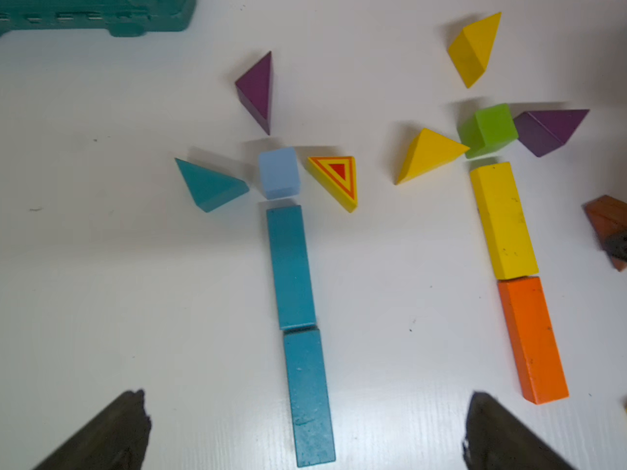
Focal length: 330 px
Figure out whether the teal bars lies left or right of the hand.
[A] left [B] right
[A]
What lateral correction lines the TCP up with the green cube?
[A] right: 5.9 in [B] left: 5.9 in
[A]
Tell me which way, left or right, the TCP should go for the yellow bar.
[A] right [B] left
[A]
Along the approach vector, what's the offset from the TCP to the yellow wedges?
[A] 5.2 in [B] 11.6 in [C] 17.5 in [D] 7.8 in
[D]
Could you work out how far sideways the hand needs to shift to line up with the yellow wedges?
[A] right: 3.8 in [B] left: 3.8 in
[A]
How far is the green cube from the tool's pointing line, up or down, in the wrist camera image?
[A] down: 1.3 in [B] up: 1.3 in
[B]
